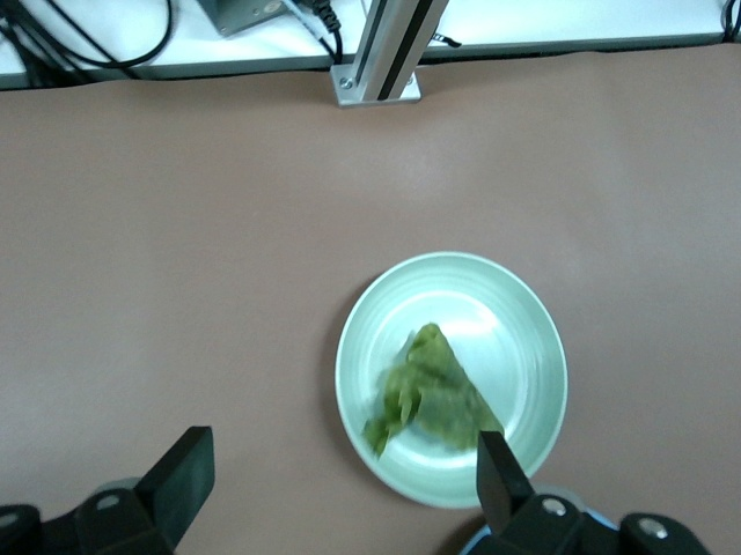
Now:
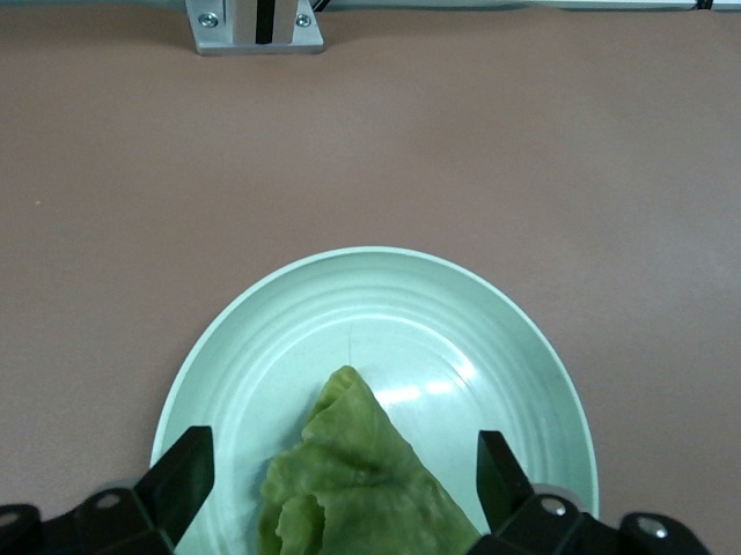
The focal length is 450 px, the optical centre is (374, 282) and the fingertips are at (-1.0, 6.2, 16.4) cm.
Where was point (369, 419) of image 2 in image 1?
[445, 353]
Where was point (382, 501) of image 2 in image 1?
[448, 394]
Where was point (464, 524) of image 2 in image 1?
[488, 411]
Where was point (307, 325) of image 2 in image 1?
[408, 296]
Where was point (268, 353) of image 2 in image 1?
[386, 311]
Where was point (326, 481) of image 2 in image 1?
[417, 382]
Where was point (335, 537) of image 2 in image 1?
[424, 409]
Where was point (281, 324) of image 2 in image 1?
[394, 295]
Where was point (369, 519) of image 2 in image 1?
[441, 403]
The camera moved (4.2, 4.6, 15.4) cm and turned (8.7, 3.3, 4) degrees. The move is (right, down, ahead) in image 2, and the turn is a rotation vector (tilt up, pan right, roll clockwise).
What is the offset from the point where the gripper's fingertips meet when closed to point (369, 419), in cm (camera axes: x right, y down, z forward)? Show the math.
In image 1: (445, 353)
Lens distortion: small
Corrected for the turn = (445, 353) rotated by (-8.7, -3.3, -4) degrees = (428, 420)
Disparity in x = 428 − 369 = 59 px
Pixels from centre = 428 − 374 = 54 px
Depth = (focal length × move right − pixels from centre × move ahead) ÷ disparity = (450 × 4.2 − 54 × 15.4) ÷ 59 = (1890 − 831.6) ÷ 59 = 1058.4 ÷ 59 = 17.9 cm
Right of the camera = (x − centre x) × depth ÷ focal length = (369 − 374) × 17.9 ÷ 450 = -0.2 cm
Down from the camera = (y − centre y) × depth ÷ focal length = (419 − 282) × 17.9 ÷ 450 = 5.4 cm
Offset = (right, down, depth) − fingertips = (-0.2, 5.4, 17.9) − (-1.0, 6.2, 16.4) = (0.8, -0.8, 1.5) cm
Would closing now pinch that exact spot? no
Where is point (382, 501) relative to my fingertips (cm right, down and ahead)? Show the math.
In image 1: (448, 394)
Lens distortion: small
Corrected for the turn = (448, 394) rotated by (-8.7, -3.3, -4) degrees = (435, 464)
Disparity in x = 435 − 382 = 53 px
Pixels from centre = 435 − 374 = 61 px
Depth = (focal length × move right − pixels from centre × move ahead) ÷ disparity = (450 × 4.2 − 61 × 15.4) ÷ 53 = (1890 − 939.4) ÷ 53 = 950.6 ÷ 53 = 17.9 cm
Right of the camera = (x − centre x) × depth ÷ focal length = (382 − 374) × 17.9 ÷ 450 = 0.3 cm
Down from the camera = (y − centre y) × depth ÷ focal length = (501 − 282) × 17.9 ÷ 450 = 8.7 cm
Offset = (right, down, depth) − fingertips = (0.3, 8.7, 17.9) − (-1.0, 6.2, 16.4) = (1.3, 2.5, 1.5) cm
Would closing now pinch that exact spot? no
